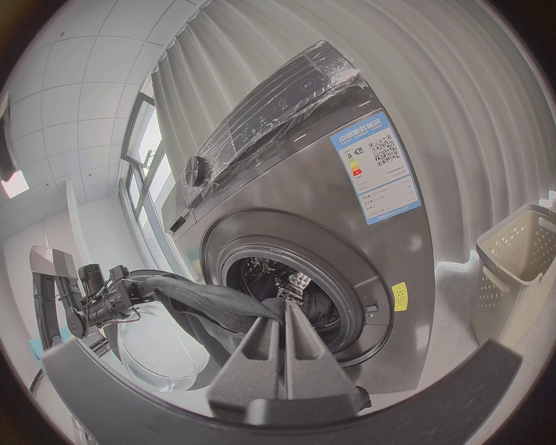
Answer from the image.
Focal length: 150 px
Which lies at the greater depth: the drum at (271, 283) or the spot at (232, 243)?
The drum at (271, 283).
